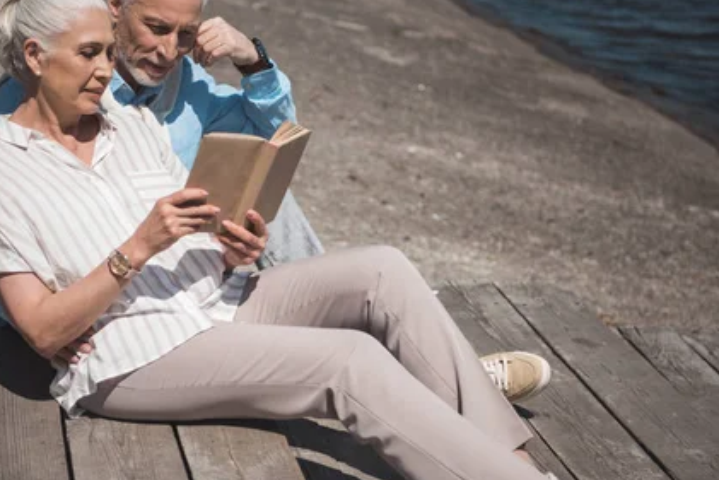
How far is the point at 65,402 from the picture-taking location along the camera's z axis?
3.52 meters

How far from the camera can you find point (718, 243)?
24.7 ft

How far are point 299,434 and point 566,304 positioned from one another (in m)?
1.54

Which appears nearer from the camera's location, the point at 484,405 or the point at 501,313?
the point at 484,405

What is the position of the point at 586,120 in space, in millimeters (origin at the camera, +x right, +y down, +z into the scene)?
(1571, -828, 9542)

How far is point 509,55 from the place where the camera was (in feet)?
36.6

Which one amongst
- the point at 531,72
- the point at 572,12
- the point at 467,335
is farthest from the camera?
the point at 572,12

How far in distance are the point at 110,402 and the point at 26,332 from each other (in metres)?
0.32

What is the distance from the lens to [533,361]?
13.3ft

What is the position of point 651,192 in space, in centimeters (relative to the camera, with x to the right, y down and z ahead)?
(173, -28, 818)

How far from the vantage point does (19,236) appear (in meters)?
3.38

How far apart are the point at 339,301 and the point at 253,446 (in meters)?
0.53

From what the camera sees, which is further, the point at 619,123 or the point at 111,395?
the point at 619,123

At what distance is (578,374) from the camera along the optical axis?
450 cm

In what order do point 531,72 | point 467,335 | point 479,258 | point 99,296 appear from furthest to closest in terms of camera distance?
point 531,72, point 479,258, point 467,335, point 99,296

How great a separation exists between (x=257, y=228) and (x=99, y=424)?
66 cm

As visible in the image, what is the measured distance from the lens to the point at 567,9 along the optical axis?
13.2m

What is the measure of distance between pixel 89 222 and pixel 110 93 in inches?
24.7

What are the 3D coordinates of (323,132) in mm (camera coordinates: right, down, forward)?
(-209, -625, 7941)

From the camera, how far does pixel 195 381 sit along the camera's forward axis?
11.3 feet

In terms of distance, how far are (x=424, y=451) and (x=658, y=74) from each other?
29.2ft

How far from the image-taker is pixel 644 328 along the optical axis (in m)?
4.94
